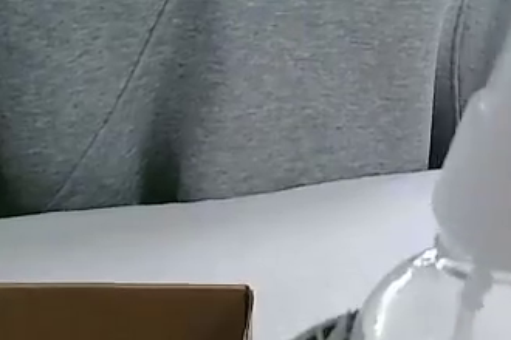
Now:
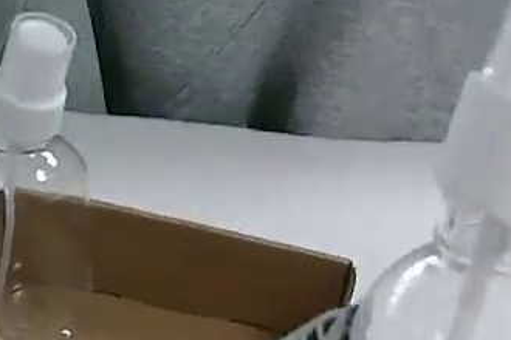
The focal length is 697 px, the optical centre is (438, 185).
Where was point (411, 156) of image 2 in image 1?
[306, 198]
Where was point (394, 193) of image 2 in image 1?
[294, 234]
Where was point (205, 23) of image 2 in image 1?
[76, 113]
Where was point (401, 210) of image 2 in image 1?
[304, 247]
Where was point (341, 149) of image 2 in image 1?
[236, 205]
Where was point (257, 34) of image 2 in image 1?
[131, 113]
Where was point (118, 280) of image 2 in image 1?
out of view
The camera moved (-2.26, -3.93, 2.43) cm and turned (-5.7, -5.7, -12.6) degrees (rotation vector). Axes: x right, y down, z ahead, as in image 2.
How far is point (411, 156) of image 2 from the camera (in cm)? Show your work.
Same point in image 1: (306, 198)
Lens distortion: small
Without the rotation = (306, 198) rotated by (5.7, 5.7, 12.6) degrees = (384, 108)
Parallax in y = 108 − 156 = -48 px
Pixels from centre = 108 − 185 = -77 px
Depth = (focal length × move down − pixels from centre × move ahead) ÷ parallax = (697 × (-3.93) − (-77) × 2.43) ÷ (-48) = (-2739.21 − (-187.11)) ÷ (-48) = -2552.1 ÷ (-48) = 53.2 cm
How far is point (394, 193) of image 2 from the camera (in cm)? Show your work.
Same point in image 1: (294, 234)
Lens distortion: small
Without the rotation = (294, 234) rotated by (5.7, 5.7, 12.6) degrees = (365, 140)
Parallax in y = 140 − 193 = -53 px
Pixels from centre = 140 − 185 = -45 px
Depth = (focal length × move down − pixels from centre × move ahead) ÷ parallax = (697 × (-3.93) − (-45) × 2.43) ÷ (-53) = (-2739.21 − (-109.35)) ÷ (-53) = -2629.86 ÷ (-53) = 49.6 cm
